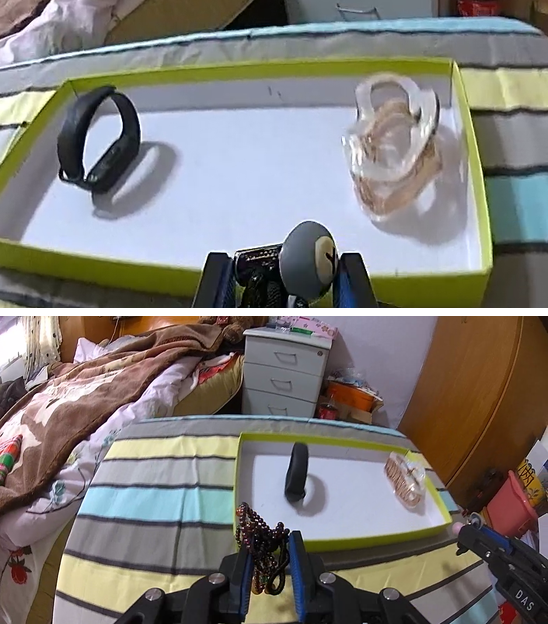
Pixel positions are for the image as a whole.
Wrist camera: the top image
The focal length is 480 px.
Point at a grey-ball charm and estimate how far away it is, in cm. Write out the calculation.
Location: (309, 248)
Opposite edges: (296, 297), (319, 223)
Span in pixels = sqrt((319 - 296)^2 + (297 - 223)^2) = 77 px
Actual span: about 1.9 cm
Depth = focal length * actual span / span in pixels = 480 * 1.9 / 77 = 11.8 cm
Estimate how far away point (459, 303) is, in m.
0.186
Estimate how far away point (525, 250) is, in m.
0.207
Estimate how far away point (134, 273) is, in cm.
20.8
